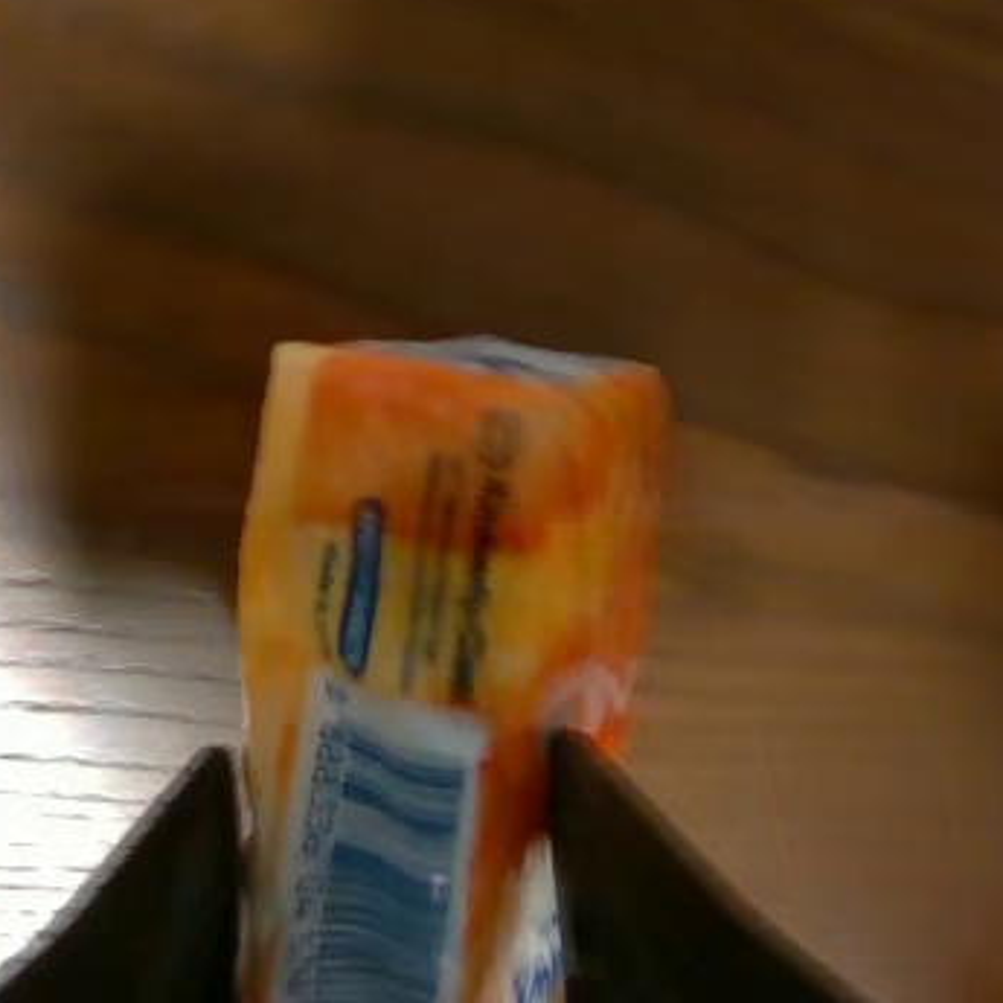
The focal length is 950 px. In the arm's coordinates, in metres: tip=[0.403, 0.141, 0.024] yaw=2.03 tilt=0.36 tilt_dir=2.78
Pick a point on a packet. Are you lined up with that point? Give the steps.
Packet: at (449, 550)
Going straight down, the gripper lands at: (370, 821)
Gap right in the image ≈ 0.002 m
Gap up in the image ≈ 0.031 m
Image right, in the arm's axes = (cos(yaw), sin(yaw)) = (cos(2.03), sin(2.03)) = (-0.443, 0.896)
Image up, in the arm's axes = (-sin(yaw), cos(yaw)) = (-0.896, -0.443)
Move = gap right × image right + gap up × image up = 0.002 × (-0.443, 0.896) + 0.031 × (-0.896, -0.443) = (-0.029, -0.012) m
Target = tip + move = (0.403, 0.141) + (-0.029, -0.012) = (0.374, 0.129) m
Length of the move = √((-0.029)² + (-0.012)²) = 0.031 m
Lined up (within 0.02 m)? 0.031 ≥ 0.02, so no
